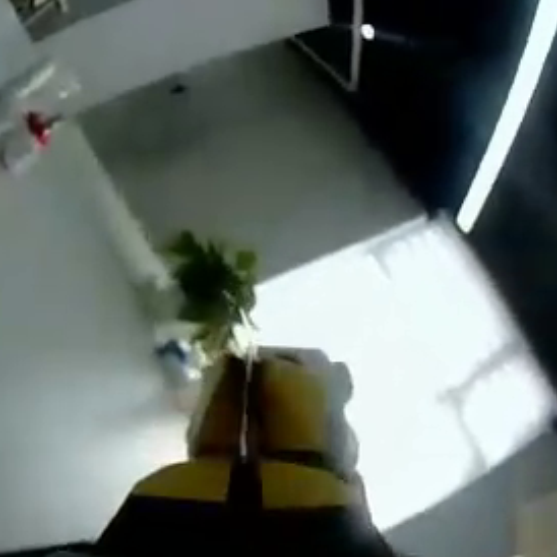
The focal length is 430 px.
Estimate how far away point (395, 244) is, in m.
2.845
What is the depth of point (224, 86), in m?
3.568
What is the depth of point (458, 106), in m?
2.730
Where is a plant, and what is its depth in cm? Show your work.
Position in the image: (214, 275)
Edges: (206, 354), (212, 240)
Size in the image = √((212 - 206)² + (354 - 240)²) = 114 px
Physical size ≈ 34.8 cm
Depth = focal length × physical size / size in the image = 430 × 34.8 / 114 = 131.3 cm
